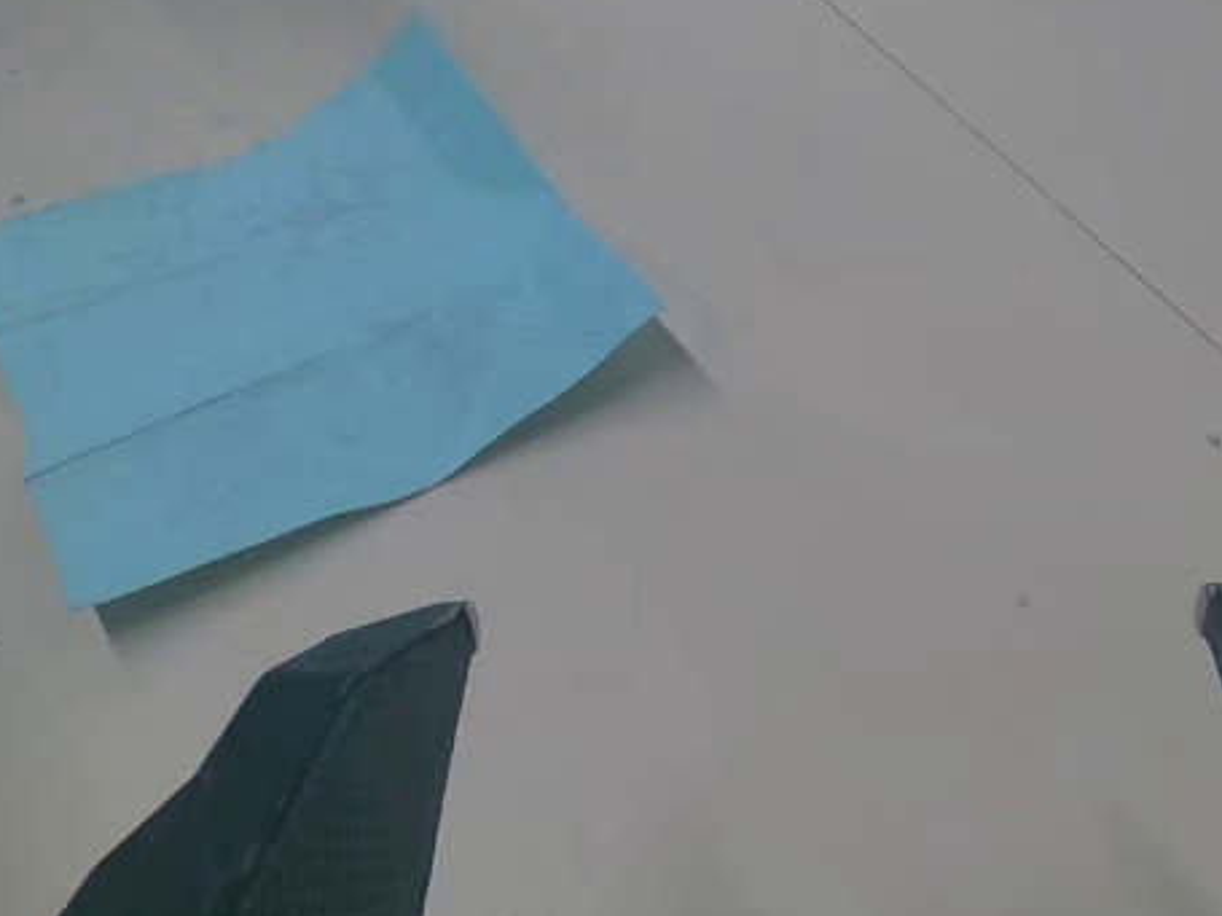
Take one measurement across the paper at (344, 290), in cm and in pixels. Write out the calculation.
Actual size ≈ 13.1 cm
Edge pixels: (27, 443), (553, 191)
Size in pixels = √((553 − 27)² + (443 − 191)²) = 583 px
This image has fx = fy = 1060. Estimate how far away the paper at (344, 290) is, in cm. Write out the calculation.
Depth = focal length × actual size ÷ size in pixels = 1060 × 13.1 ÷ 583 = 23.8 cm
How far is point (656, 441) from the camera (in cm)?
22.9
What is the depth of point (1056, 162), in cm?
28.9
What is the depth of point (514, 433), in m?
0.230
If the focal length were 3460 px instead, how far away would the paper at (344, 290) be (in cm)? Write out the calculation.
Depth = focal length × actual size ÷ size in pixels = 3460 × 13.1 ÷ 583 = 77.7 cm
